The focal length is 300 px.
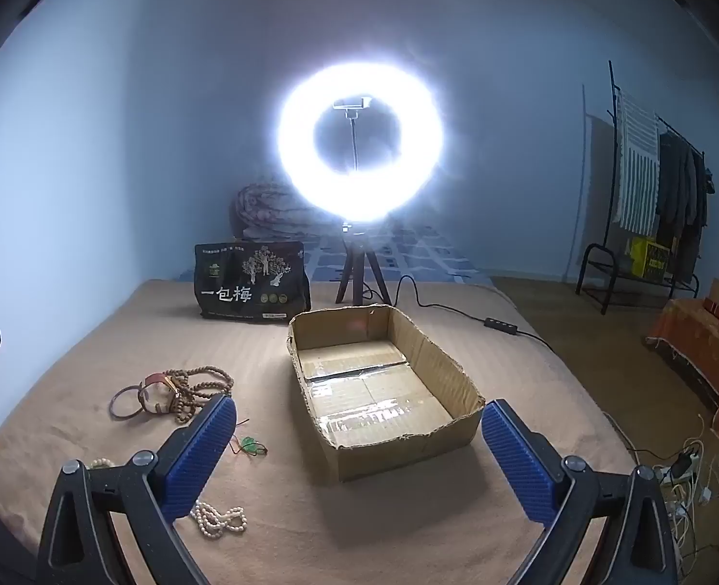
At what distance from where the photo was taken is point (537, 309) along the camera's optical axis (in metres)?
1.47

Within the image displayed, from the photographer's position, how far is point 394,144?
0.46m

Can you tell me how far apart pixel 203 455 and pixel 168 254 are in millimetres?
936

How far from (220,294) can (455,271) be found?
2.262ft

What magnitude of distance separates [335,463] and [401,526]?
0.09 m

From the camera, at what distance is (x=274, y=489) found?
0.23 metres

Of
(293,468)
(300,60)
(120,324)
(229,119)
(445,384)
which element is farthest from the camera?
(300,60)

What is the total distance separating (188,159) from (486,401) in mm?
1101

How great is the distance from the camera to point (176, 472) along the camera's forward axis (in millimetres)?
59

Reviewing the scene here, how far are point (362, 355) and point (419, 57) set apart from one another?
1.82 m

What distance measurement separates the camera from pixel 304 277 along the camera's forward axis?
1.786 feet

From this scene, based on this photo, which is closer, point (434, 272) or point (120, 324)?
point (120, 324)

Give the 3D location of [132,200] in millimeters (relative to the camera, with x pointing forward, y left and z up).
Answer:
(601, 608, 260)

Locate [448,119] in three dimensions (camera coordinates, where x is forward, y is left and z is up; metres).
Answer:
(1.523, -0.534, 1.050)

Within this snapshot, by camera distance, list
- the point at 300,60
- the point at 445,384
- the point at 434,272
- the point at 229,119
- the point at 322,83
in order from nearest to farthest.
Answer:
1. the point at 445,384
2. the point at 322,83
3. the point at 434,272
4. the point at 229,119
5. the point at 300,60

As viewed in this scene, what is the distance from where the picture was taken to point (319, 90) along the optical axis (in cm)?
41.5

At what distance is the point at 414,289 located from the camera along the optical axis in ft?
2.38

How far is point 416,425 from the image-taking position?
312 mm

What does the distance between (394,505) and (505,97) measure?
2.08 meters

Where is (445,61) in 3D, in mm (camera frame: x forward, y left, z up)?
(1364, -529, 1428)

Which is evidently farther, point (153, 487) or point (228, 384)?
point (228, 384)

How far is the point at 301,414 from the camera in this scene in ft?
1.10

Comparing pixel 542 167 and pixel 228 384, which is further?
pixel 542 167
